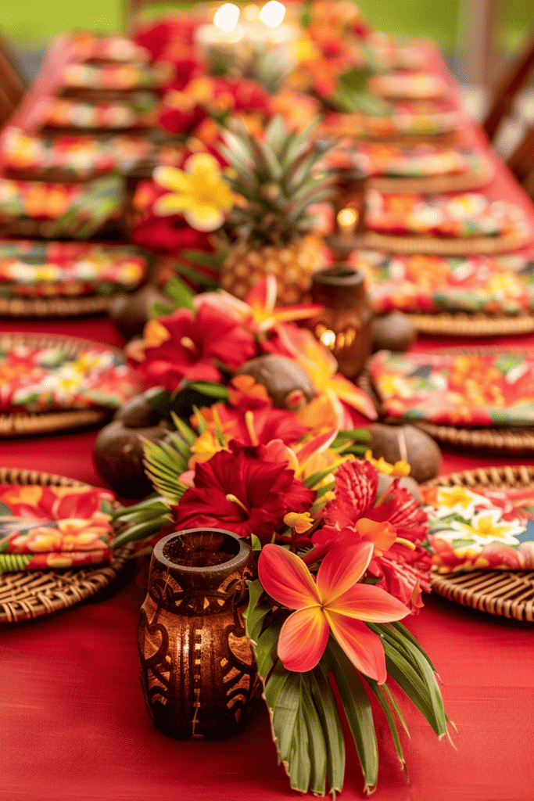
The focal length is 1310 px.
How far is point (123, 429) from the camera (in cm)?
137.6
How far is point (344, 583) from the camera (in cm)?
113.2
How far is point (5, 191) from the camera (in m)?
1.992
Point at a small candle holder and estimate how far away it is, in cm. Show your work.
Pixel: (349, 212)
Edge pixels: (342, 260), (355, 167)
Apparent size = √((355 − 342)² + (260 − 167)²) = 94 px
True size ≈ 12.7 cm
Distance from the camera = focal length × true size / apparent size = 1310 × 12.7 / 94 = 177.0 cm
